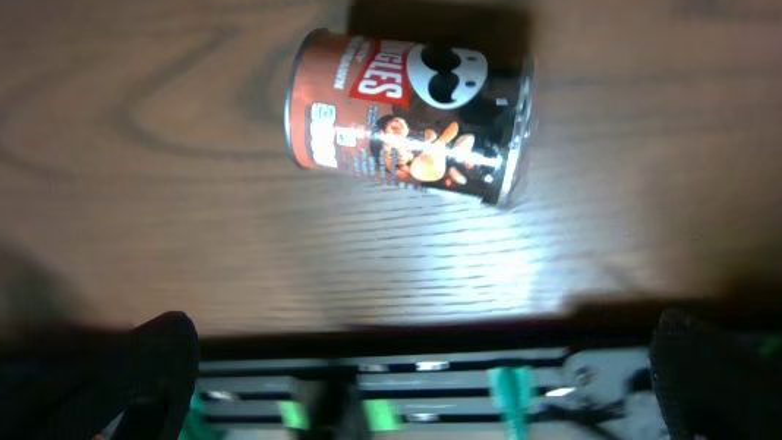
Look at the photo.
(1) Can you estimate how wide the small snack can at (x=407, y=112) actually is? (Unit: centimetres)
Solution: About 6.2 cm, judging by the image.
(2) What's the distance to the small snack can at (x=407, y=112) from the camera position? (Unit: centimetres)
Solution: Estimated at 19.5 cm.
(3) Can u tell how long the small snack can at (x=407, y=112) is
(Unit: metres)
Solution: 0.101 m or so.
